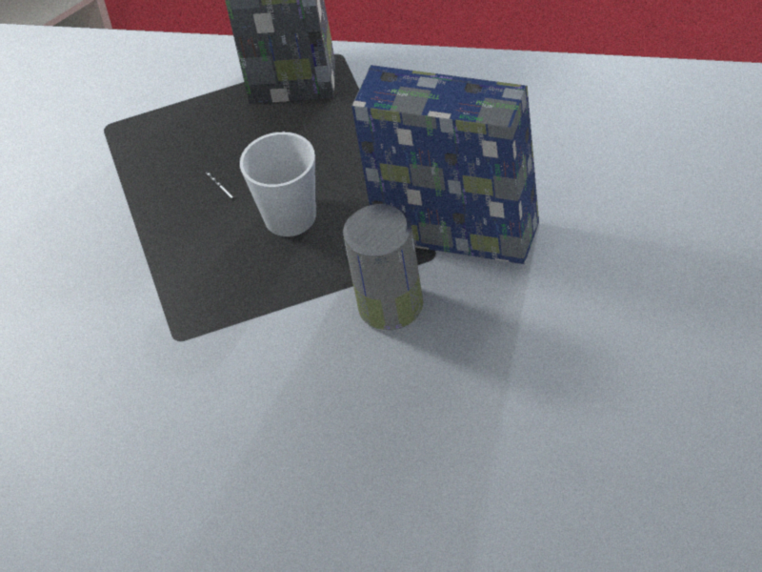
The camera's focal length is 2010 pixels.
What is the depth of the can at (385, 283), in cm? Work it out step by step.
Real span: about 13.0 cm
Edge pixels: (373, 205), (393, 329)
Span in pixels = sqrt((393 - 373)^2 + (329 - 205)^2) = 126 px
Depth = focal length * real span / span in pixels = 2010 * 13.0 / 126 = 207.4 cm
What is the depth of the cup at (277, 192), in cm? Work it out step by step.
Real span: about 10.7 cm
Edge pixels: (277, 132), (277, 234)
Span in pixels = 234 - 132 = 102 px
Depth = focal length * real span / span in pixels = 2010 * 10.7 / 102 = 210.9 cm
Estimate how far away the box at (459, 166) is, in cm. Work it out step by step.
Real span: about 17.6 cm
Edge pixels: (360, 153), (534, 176)
Span in pixels = sqrt((534 - 360)^2 + (176 - 153)^2) = 176 px
Depth = focal length * real span / span in pixels = 2010 * 17.6 / 176 = 201.0 cm
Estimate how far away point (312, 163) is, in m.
2.050
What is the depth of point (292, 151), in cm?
209.5
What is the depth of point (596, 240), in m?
2.055
